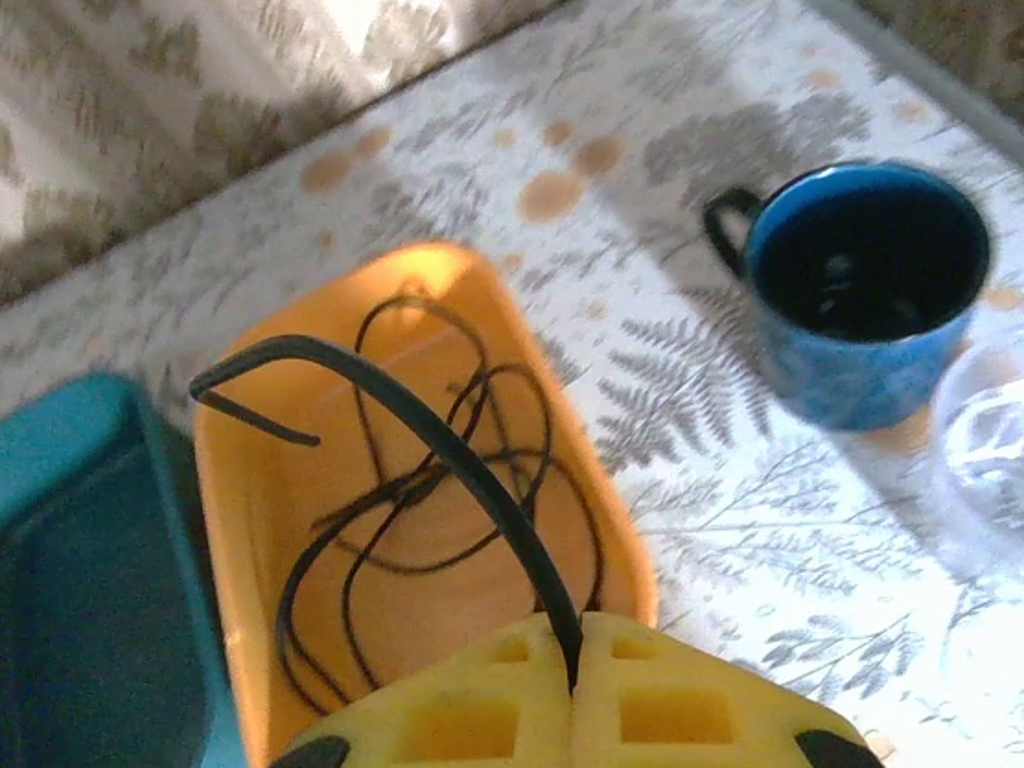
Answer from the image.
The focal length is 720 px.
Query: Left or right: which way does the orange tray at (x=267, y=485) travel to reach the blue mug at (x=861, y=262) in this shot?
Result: right
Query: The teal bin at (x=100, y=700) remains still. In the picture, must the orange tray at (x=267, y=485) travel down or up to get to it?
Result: down
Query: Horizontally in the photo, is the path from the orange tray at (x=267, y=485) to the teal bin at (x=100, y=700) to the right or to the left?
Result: left
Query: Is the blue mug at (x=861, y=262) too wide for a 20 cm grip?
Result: no
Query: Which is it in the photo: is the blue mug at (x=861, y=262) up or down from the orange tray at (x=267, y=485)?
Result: up
